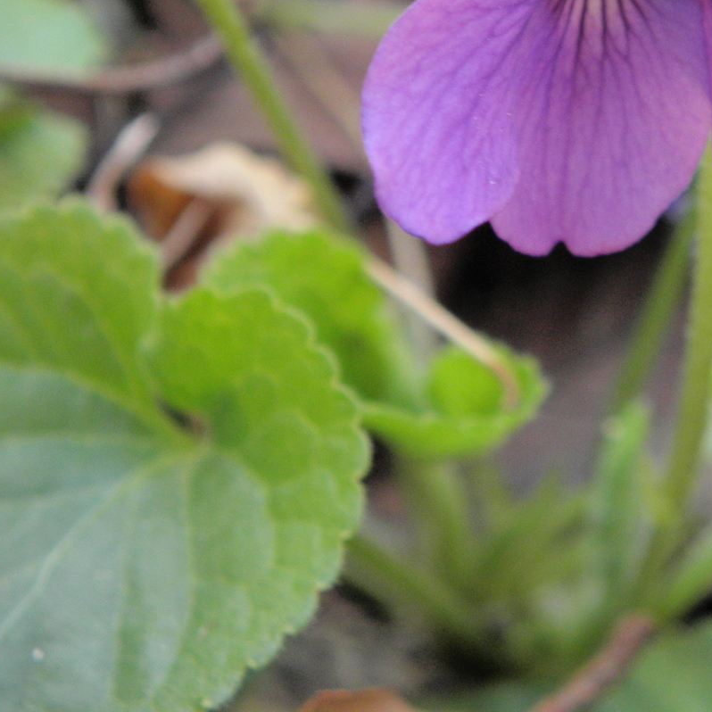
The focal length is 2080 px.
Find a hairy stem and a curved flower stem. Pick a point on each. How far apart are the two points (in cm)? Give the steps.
Hairy stem: at (222, 5), depth ≈ 7.2 cm
Curved flower stem: at (697, 360), depth ≈ 6.8 cm
Offset across the image ≈ 2.0 cm
Depth offset = 7.2 − 6.8 = 0.4 cm
Distance = √(offset across the image² + depth offset²) = √(2.0² + 0.4²) = 2.0 cm
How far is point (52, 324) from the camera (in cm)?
7.1
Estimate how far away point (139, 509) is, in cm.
6.8
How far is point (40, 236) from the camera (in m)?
0.070
